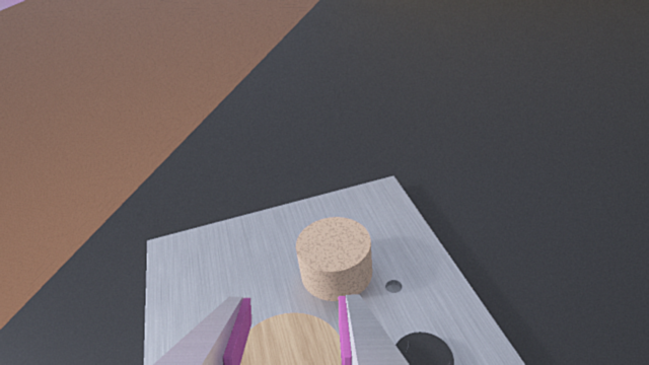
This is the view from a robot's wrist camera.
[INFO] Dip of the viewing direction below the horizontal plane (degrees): 38
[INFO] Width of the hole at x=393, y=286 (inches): 0.4
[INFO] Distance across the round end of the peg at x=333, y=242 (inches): 1.6
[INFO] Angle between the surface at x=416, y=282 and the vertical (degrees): 90
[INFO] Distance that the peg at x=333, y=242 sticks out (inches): 0.9
